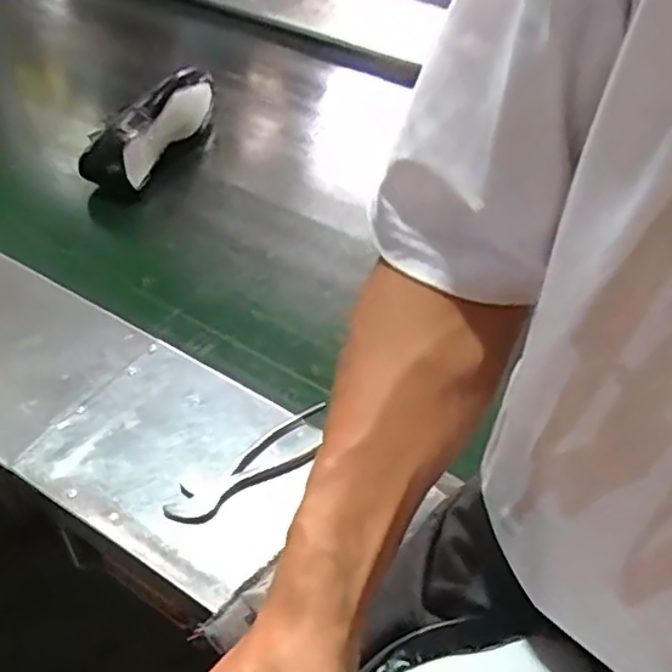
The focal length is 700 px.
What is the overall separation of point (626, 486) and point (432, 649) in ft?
0.40

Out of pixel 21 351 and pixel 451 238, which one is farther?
pixel 21 351

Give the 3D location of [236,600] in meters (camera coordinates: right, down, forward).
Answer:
(-0.082, 0.219, 0.544)

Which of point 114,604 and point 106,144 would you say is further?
point 114,604

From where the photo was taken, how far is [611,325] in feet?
0.95

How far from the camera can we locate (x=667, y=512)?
307 millimetres

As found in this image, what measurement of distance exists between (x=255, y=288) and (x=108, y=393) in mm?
252

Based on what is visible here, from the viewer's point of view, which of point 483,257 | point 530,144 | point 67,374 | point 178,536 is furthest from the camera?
point 67,374

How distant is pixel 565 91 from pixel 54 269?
0.79 meters

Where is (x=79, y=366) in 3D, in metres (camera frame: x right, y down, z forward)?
(-0.282, 0.035, 0.745)

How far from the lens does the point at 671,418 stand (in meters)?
0.29

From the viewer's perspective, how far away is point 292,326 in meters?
0.86

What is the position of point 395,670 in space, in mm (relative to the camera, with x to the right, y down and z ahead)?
(29, 165, 327)

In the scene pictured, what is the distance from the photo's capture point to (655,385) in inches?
11.50

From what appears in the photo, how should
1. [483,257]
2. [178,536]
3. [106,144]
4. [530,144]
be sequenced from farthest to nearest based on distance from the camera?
[106,144]
[178,536]
[483,257]
[530,144]

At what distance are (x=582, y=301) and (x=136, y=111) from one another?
0.90 m

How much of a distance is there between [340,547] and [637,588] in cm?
13.6

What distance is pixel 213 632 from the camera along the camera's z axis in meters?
0.53

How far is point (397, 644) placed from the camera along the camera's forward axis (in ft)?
1.11

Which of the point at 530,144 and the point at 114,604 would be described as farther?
the point at 114,604

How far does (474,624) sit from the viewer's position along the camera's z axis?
366 millimetres

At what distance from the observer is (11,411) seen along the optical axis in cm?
69.9

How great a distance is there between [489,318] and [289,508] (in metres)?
0.36
